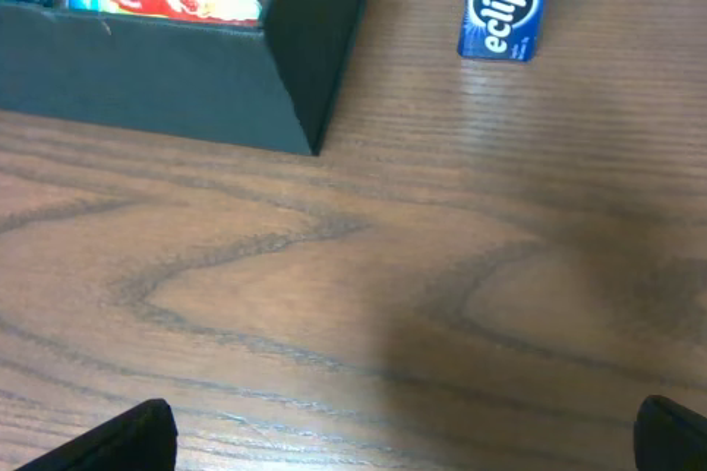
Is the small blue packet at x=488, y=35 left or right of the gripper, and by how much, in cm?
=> 4.3 centimeters to the right
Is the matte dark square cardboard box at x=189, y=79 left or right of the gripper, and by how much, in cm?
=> 8.5 centimeters to the left
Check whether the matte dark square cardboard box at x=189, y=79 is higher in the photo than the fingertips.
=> yes
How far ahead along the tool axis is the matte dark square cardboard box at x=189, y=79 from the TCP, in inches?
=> 5.2 inches
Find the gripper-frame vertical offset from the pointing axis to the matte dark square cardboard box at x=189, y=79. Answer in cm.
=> 5.9 centimeters up
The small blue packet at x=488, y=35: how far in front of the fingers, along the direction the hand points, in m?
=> 0.183 meters
